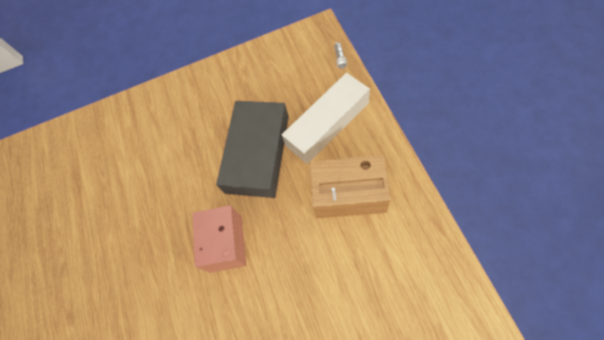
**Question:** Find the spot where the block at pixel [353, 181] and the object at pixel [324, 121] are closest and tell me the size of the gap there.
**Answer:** around 3.2 cm

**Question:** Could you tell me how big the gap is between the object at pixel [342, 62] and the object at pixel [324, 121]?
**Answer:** around 5.2 cm

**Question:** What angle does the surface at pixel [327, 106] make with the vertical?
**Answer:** around 90 degrees

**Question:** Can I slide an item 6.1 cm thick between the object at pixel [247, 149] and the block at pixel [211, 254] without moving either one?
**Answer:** nope

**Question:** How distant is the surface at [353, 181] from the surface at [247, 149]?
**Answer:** around 22.2 cm

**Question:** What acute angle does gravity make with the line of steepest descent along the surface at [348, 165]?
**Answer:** around 90 degrees

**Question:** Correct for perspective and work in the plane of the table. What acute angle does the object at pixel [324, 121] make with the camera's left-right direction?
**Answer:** around 46 degrees

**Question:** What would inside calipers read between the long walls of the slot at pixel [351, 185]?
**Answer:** around 2.1 cm

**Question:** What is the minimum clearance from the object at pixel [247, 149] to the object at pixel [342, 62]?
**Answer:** around 16.0 cm

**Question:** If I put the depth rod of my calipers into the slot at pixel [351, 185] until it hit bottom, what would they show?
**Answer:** around 1.0 cm

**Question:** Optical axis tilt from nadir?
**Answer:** around 24 degrees

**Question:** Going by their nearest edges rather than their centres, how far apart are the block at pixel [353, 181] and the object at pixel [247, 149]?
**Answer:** around 7.3 cm

